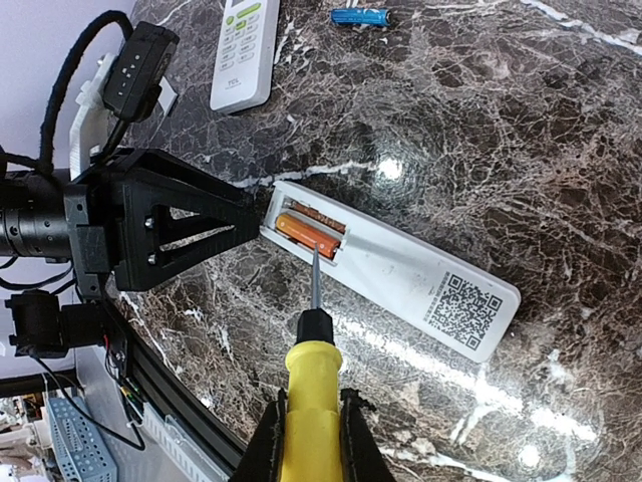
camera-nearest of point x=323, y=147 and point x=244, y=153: point x=323, y=147
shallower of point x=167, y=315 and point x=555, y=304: point x=555, y=304
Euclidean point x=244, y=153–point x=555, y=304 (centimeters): 22.4
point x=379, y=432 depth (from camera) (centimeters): 18.1
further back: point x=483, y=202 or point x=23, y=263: point x=23, y=263
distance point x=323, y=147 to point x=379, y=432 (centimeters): 17.6
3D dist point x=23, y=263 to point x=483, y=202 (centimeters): 69.9
